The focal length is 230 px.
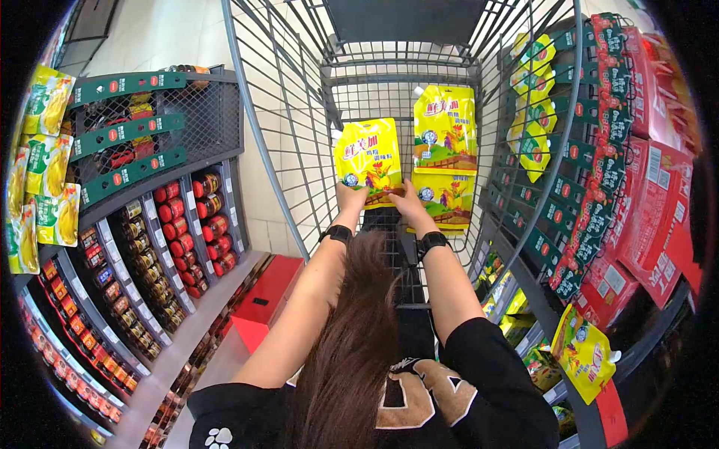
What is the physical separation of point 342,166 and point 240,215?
861mm

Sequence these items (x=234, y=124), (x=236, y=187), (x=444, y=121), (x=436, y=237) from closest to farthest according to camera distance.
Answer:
(x=436, y=237) → (x=444, y=121) → (x=234, y=124) → (x=236, y=187)

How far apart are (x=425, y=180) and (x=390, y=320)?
16.41 inches

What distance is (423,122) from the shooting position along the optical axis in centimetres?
51.7

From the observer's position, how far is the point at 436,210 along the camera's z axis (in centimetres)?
57.4

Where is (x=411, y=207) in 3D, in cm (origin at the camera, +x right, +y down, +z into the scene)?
(11.4, -0.8, 48.5)

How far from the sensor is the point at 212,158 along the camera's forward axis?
87.5 centimetres

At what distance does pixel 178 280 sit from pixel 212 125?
688mm

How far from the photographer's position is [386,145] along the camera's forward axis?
560 millimetres

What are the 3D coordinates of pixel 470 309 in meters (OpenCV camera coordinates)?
(0.160, 0.140, 0.276)

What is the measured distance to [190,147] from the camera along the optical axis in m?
0.710

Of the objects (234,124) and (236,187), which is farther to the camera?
(236,187)

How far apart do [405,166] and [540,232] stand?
17.87 inches

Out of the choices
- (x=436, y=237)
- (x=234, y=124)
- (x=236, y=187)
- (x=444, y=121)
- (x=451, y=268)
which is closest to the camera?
(x=451, y=268)

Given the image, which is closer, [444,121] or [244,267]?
[444,121]

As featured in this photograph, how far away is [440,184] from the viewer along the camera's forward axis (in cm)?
55.1

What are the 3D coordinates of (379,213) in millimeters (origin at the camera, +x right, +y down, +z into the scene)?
(97, 11, 1031)

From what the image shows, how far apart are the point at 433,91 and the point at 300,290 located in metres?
0.531

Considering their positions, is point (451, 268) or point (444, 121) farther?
point (444, 121)

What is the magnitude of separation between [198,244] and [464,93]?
3.827 feet

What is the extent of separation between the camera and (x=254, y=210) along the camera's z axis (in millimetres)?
1209

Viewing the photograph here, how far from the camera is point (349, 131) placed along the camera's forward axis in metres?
0.563

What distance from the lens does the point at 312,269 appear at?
33.8 centimetres
